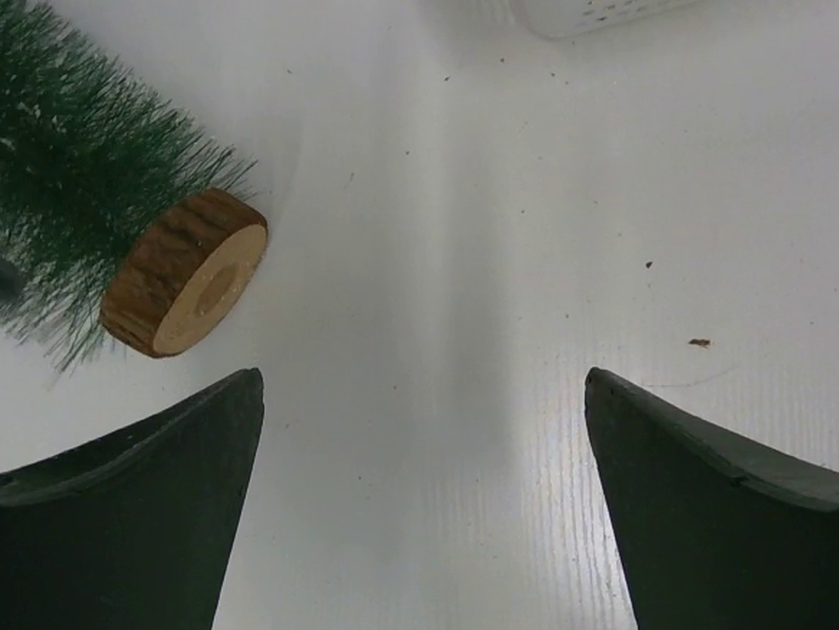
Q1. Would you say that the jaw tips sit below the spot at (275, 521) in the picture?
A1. no

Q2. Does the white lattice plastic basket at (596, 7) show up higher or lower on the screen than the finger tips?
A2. higher

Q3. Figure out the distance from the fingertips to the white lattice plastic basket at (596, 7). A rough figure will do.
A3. around 22 centimetres

